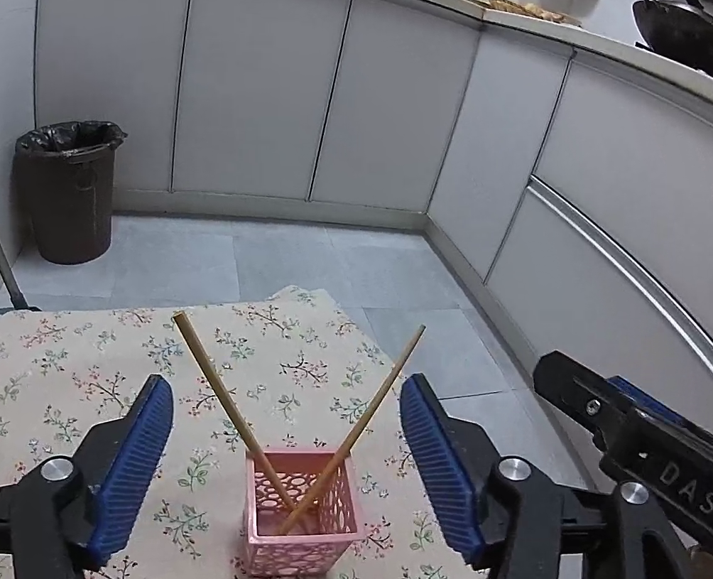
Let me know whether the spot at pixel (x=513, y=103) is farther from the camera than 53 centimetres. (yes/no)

yes

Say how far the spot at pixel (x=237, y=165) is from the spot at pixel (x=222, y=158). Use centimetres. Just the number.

4.9

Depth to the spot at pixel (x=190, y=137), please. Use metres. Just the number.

1.045

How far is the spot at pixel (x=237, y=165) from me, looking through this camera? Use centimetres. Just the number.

114.2

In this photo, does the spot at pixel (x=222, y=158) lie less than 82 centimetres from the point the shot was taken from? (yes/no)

no

